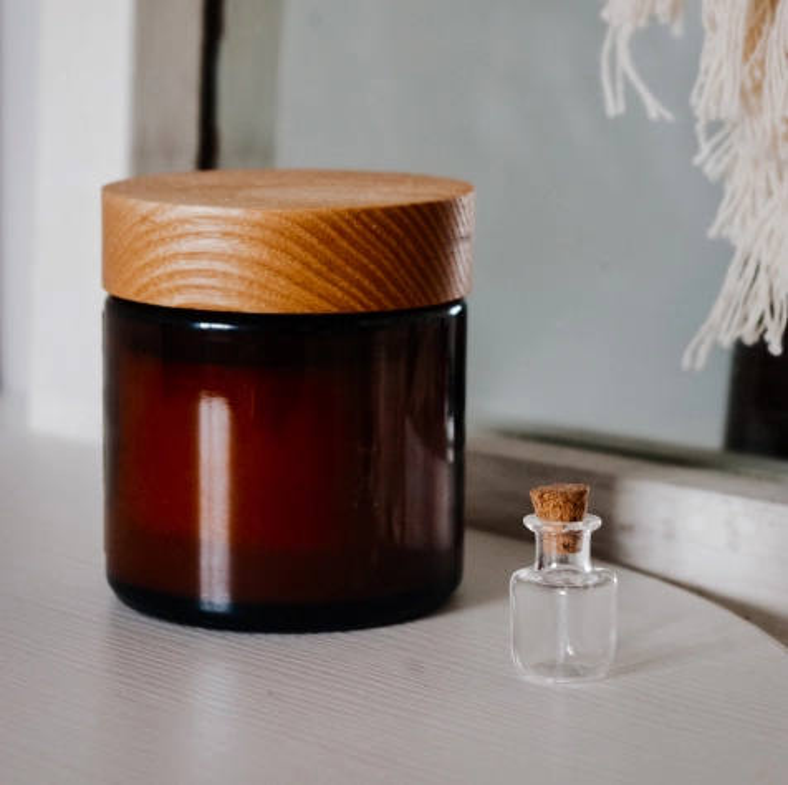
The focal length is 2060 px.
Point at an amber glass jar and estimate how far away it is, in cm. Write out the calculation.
Position in the image: (283, 396)
Endpoints: (280, 628), (290, 174)
Size in the image = sqrt((290 - 280)^2 + (628 - 174)^2) = 454 px
Actual size: about 8.9 cm
Distance from the camera = focal length * actual size / size in the image = 2060 * 8.9 / 454 = 40.4 cm
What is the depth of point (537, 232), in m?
0.525
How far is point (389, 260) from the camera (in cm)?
39.8
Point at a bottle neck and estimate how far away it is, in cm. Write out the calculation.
Position in the image: (563, 550)
Endpoints: (537, 549), (590, 552)
Size in the image = sqrt((590 - 537)^2 + (552 - 549)^2) = 53 px
Actual size: about 1.0 cm
Distance from the camera = focal length * actual size / size in the image = 2060 * 1.0 / 53 = 38.9 cm
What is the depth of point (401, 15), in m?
0.541
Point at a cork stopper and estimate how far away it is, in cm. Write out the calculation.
Position in the image: (562, 514)
Endpoints: (560, 484), (563, 552)
Size in the image = sqrt((563 - 560)^2 + (552 - 484)^2) = 68 px
Actual size: about 1.3 cm
Distance from the camera = focal length * actual size / size in the image = 2060 * 1.3 / 68 = 39.4 cm
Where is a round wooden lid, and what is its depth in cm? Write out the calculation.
Position in the image: (288, 242)
Endpoints: (106, 239), (470, 242)
Size in the image = sqrt((470 - 106)^2 + (242 - 239)^2) = 364 px
Actual size: about 7.0 cm
Distance from the camera = focal length * actual size / size in the image = 2060 * 7.0 / 364 = 39.6 cm
